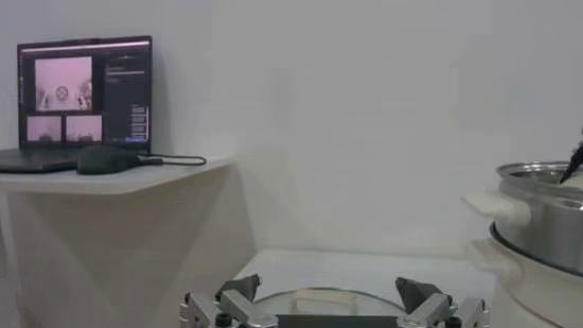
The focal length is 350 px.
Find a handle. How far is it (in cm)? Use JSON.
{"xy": [498, 206], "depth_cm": 34.4}
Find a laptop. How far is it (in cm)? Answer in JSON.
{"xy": [84, 79], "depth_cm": 78.7}
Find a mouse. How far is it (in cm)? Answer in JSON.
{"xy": [103, 159], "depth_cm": 53.1}
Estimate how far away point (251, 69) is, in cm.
74.1
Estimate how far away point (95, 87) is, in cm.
78.1
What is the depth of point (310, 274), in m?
0.649
